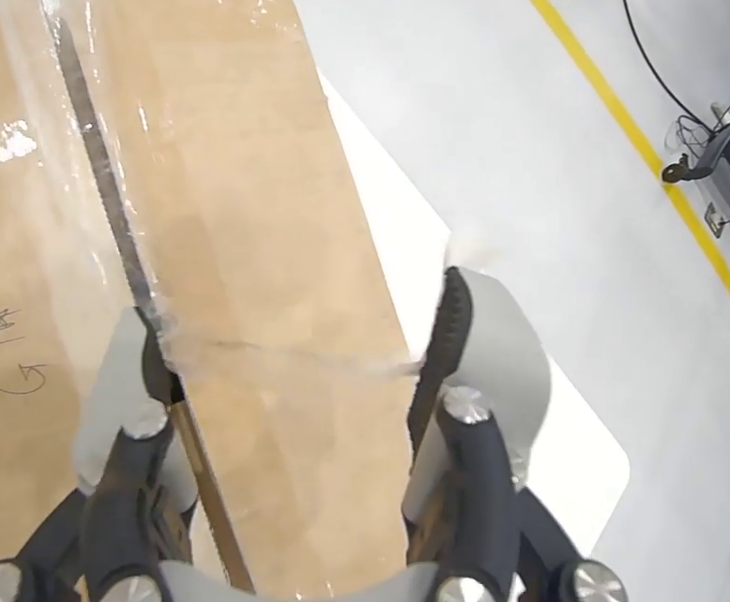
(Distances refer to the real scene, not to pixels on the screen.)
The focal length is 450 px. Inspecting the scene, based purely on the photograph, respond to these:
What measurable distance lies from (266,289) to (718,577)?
7.526 ft

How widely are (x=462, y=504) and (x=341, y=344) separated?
0.156 m

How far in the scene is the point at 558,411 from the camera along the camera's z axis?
510mm

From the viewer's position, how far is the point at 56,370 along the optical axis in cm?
16.8

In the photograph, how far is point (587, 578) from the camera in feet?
0.249

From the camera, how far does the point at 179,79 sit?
20.2 centimetres

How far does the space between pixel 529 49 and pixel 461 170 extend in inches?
23.29

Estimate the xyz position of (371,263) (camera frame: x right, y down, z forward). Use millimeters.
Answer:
(1, -21, 238)

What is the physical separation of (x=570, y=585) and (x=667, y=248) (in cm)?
202.2

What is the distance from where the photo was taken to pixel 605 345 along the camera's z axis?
1493 millimetres

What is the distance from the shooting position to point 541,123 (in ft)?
4.839

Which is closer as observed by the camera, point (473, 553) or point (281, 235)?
point (473, 553)

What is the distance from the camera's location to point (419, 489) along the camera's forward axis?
0.296 ft

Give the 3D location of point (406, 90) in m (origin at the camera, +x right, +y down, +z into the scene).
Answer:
(0.105, -0.575, 1.217)

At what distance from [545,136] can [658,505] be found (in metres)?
1.295

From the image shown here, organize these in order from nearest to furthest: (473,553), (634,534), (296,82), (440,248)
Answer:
(473,553) → (296,82) → (440,248) → (634,534)

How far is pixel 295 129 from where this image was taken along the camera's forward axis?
225 mm

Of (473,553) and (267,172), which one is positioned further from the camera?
(267,172)

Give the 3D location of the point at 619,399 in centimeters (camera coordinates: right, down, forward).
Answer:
(81.7, 31.8, 149.9)

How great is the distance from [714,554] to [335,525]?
7.110 feet

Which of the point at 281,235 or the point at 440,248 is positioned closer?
the point at 281,235

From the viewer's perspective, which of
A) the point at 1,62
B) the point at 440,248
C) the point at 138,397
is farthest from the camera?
the point at 440,248

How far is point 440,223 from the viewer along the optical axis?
1.535ft
